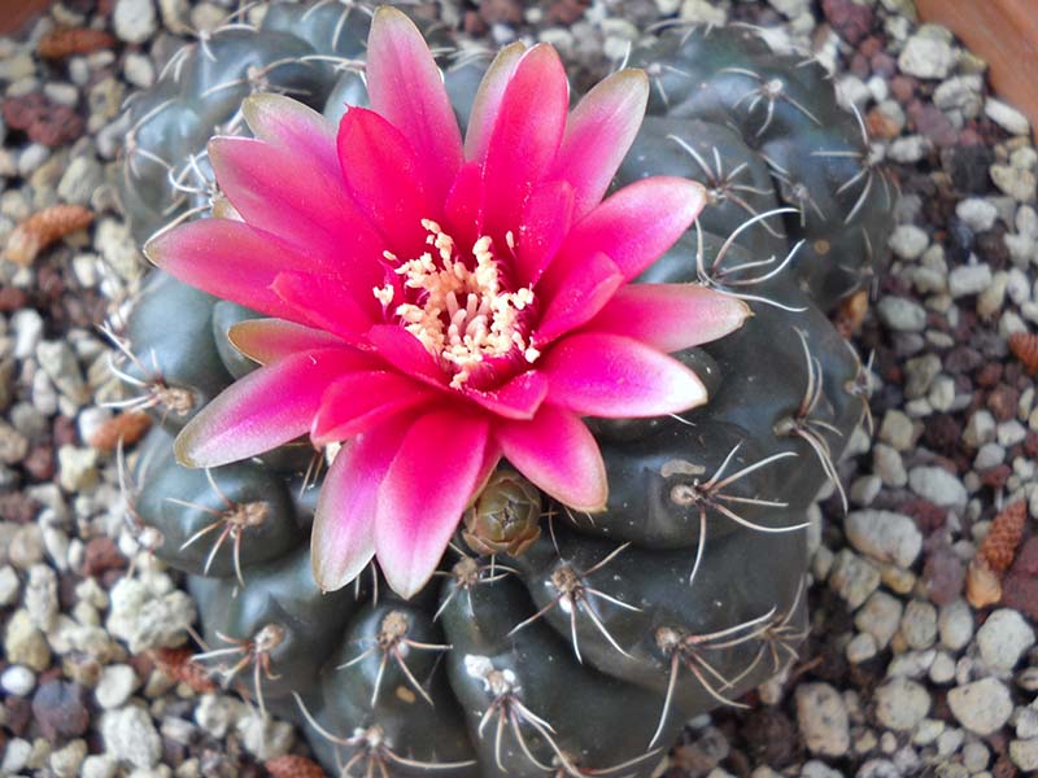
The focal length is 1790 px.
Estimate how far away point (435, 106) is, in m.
0.128
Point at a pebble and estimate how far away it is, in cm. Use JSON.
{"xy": [149, 612], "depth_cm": 16.5}
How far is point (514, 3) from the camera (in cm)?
19.6
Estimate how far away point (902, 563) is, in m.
0.170
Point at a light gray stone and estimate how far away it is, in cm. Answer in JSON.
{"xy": [823, 719], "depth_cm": 16.6}
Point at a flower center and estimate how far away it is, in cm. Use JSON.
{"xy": [458, 305], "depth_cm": 12.9}
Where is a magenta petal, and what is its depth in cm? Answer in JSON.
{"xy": [414, 96], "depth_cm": 12.8}
